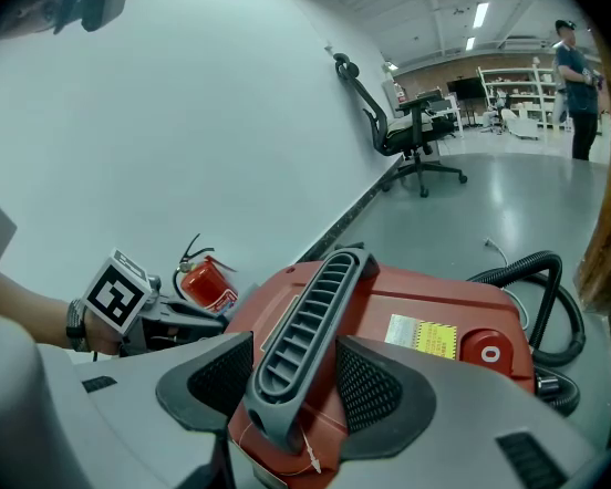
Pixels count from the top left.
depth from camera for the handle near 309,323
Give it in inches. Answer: Looks like 3.8 inches.
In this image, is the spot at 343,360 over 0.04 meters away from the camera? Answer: Yes.
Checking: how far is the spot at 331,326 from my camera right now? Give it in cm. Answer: Maybe 9.2 centimeters.
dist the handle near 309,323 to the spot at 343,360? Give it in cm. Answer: I'd say 3.2 centimeters.
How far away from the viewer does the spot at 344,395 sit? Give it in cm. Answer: Roughly 8.3 centimeters.
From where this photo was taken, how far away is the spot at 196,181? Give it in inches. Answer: Somewhere near 19.9 inches.
